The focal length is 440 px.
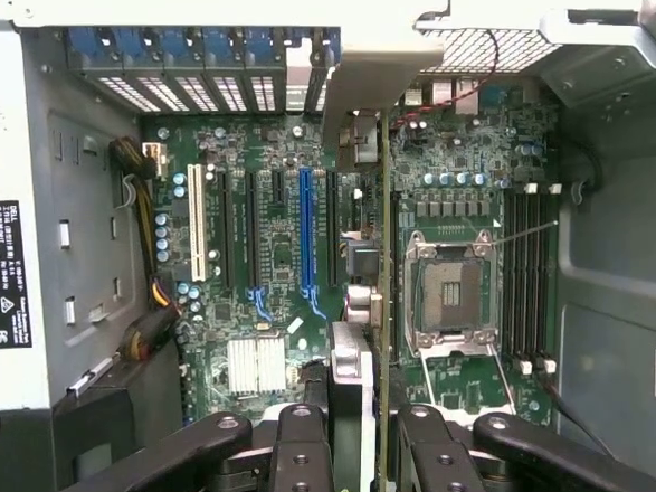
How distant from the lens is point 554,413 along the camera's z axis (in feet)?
1.212

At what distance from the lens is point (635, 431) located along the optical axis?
28.7 centimetres

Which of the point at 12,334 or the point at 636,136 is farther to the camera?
the point at 636,136

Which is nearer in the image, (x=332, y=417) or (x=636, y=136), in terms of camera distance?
(x=332, y=417)

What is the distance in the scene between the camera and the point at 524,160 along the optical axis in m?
0.354

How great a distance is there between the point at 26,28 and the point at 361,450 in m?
0.212

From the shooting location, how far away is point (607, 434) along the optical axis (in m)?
0.312

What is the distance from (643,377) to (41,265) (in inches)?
13.73

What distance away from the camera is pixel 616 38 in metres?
0.215

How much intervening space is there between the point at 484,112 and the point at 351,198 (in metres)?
0.126

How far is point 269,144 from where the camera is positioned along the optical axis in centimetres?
33.5

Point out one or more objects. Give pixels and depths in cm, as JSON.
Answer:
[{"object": "processor socket", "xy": [449, 291], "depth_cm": 35.5}, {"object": "gpu", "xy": [382, 309], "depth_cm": 13.5}]

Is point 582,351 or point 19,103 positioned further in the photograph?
point 582,351

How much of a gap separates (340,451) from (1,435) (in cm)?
16.5

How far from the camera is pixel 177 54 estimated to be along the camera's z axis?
21.4cm

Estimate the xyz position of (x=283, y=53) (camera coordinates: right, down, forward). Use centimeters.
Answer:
(-2.3, -9.9, 22.5)

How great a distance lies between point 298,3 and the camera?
7.28 inches

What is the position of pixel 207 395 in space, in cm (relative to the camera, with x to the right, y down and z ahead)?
(-9.5, 11.7, 34.3)
